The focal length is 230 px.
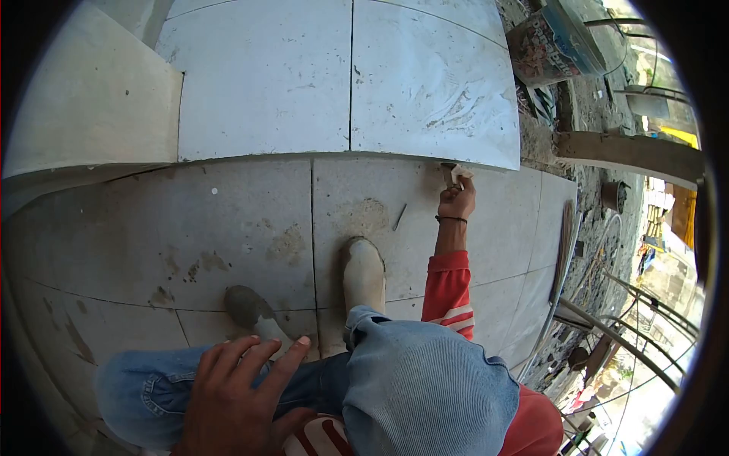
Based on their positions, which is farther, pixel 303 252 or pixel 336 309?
pixel 336 309

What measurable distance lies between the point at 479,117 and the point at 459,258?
36.2cm

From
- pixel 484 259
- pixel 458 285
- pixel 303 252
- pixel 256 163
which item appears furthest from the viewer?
pixel 484 259

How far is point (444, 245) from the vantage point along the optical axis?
1.454 feet

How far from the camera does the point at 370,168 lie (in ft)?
1.665

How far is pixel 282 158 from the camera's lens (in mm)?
456

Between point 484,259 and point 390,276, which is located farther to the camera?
point 484,259

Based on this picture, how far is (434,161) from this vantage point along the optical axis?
53.7 centimetres

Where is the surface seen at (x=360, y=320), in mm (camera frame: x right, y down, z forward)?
(5, 134, 350)

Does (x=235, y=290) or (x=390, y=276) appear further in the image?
(x=390, y=276)

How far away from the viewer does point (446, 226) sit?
1.484 ft

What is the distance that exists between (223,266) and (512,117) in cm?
86.8

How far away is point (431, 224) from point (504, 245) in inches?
12.82

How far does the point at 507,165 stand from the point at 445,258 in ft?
1.188

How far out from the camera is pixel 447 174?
500 mm

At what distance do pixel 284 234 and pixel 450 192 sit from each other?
38.5 centimetres

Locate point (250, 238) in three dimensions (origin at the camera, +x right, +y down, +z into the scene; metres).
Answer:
(-0.236, 0.009, 0.484)

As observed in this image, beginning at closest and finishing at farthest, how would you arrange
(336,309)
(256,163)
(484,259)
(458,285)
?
(458,285) < (256,163) < (336,309) < (484,259)

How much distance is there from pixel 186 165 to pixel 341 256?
1.415 feet

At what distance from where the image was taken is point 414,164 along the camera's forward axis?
527 mm

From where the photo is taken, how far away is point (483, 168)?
1.874 feet

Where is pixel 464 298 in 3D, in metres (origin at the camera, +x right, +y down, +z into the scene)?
(0.204, 0.121, 0.398)

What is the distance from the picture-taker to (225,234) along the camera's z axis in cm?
46.9
